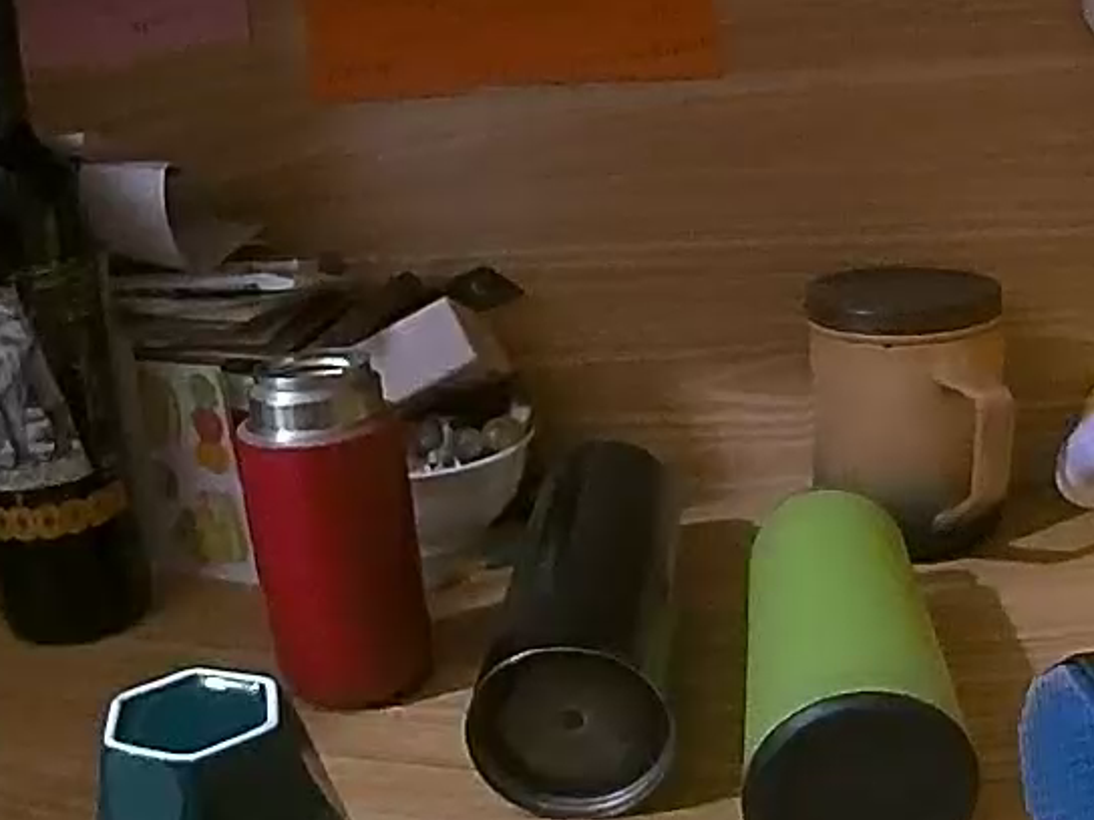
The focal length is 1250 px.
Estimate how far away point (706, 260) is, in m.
0.601
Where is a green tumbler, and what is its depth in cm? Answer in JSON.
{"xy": [859, 764], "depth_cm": 30.6}
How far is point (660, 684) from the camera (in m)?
0.365
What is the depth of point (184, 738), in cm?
28.6
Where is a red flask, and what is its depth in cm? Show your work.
Position in the image: (322, 447)
Endpoints: (252, 542), (413, 521)
Apparent size = √((413 - 252)² + (542 - 521)²) = 162 px
Real size ≈ 5.9 cm
Distance = focal length · real size / apparent size = 1250 · 5.9 / 162 = 45.5 cm
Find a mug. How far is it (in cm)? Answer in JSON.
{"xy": [903, 348], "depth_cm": 49.3}
